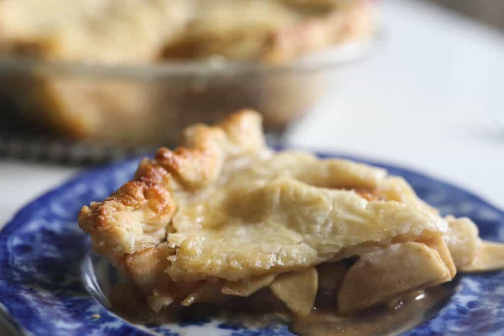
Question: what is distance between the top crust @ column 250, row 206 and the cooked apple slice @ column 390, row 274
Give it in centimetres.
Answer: ~5 cm

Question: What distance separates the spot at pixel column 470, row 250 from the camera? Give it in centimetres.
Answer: 33 cm from the camera.

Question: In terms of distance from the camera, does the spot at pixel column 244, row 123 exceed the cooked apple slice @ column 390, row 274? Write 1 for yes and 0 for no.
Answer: 1

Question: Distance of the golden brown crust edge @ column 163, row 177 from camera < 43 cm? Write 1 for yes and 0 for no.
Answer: 1

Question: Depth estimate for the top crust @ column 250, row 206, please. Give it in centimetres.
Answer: 33 cm or so.

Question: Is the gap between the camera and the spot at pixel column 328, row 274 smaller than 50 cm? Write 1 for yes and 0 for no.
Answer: 1

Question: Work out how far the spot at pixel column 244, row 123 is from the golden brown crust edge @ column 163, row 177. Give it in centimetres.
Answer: They're about 5 cm apart.

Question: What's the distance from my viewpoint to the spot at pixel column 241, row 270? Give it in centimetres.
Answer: About 31 cm from the camera.

